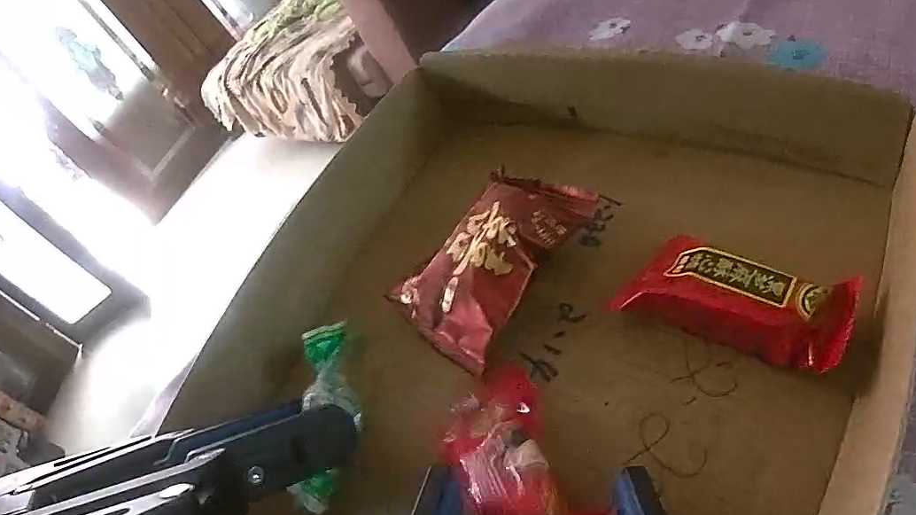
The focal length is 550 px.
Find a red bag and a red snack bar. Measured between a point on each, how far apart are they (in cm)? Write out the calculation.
Red bag: at (494, 432), depth ≈ 13.5 cm
Red snack bar: at (730, 300), depth ≈ 13.5 cm
Gap in the image plane ≈ 6.9 cm
Depth gap = 13.5 - 13.5 = 0.0 cm
Straight-line distance = √(gap in the image plane² + depth gap²) = √(6.9² + 0.0²) = 6.9 cm
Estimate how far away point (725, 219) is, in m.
0.166
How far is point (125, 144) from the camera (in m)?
2.108
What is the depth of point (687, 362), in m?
0.148
